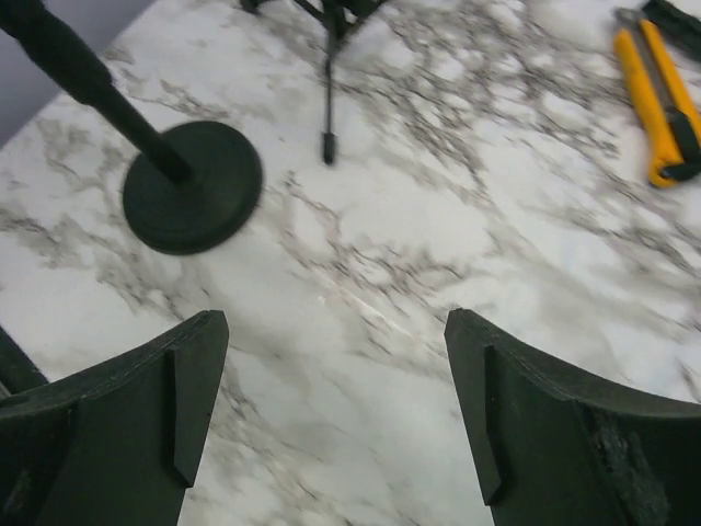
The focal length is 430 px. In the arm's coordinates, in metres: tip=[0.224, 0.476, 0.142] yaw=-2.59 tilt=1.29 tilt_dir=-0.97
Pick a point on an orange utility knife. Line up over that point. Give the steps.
Orange utility knife: pixel (654, 107)
Going straight down, the gripper lands at: (379, 378)
Error right in the image: about 0.187 m
Error up in the image: about 0.159 m
Image right, in the arm's axes = (cos(yaw), sin(yaw)) = (cos(-2.59), sin(-2.59)) = (-0.852, -0.524)
Image up, in the arm's axes = (-sin(yaw), cos(yaw)) = (0.524, -0.852)
Move = error right * image right + error up * image up = 0.187 * (-0.852, -0.524) + 0.159 * (0.524, -0.852) = (-0.076, -0.233) m
Goal = tip + move = (0.224, 0.476) + (-0.076, -0.233) = (0.148, 0.243) m
Length of the move = sqrt((-0.076)^2 + (-0.233)^2) = 0.245 m
Lined up before moving (within 0.02 m)? 0.245 >= 0.02, so no
